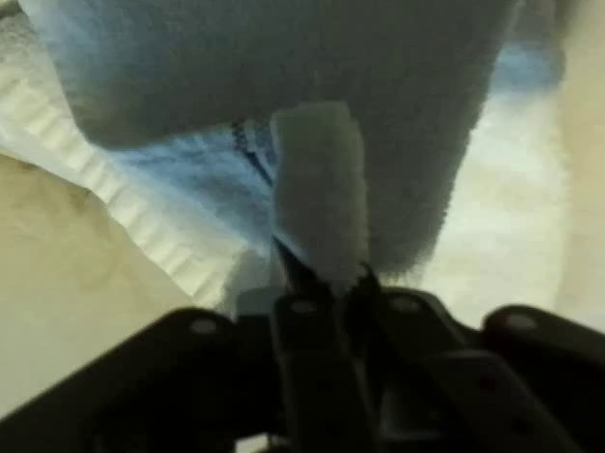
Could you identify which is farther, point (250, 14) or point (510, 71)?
point (510, 71)

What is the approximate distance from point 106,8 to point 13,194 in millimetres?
212

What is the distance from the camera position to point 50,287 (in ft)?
1.257

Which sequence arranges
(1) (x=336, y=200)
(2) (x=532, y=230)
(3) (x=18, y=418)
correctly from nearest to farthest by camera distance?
1. (3) (x=18, y=418)
2. (1) (x=336, y=200)
3. (2) (x=532, y=230)

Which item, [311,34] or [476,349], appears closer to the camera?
[476,349]

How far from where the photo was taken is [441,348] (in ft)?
0.386

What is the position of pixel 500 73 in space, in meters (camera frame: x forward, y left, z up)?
(0.222, -0.058, 0.046)

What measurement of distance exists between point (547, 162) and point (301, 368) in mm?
180

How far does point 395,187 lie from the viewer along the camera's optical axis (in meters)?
0.177

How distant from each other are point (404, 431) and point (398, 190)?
0.254ft

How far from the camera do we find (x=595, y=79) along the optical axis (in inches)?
9.24

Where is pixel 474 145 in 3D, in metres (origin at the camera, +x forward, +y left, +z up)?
(0.254, -0.057, 0.028)

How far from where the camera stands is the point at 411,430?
0.358 ft

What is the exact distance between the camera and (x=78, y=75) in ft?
0.624

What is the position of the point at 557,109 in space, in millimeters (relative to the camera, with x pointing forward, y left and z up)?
(241, -80, 38)

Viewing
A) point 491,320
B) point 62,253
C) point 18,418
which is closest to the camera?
point 18,418

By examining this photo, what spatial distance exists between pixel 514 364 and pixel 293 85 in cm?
9.0

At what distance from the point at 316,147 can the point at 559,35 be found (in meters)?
0.106

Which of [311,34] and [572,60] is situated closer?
[311,34]

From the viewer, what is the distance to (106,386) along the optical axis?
0.332ft

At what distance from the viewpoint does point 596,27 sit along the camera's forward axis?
0.220 meters

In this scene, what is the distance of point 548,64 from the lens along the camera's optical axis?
0.220 metres

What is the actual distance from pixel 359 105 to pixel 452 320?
68 mm
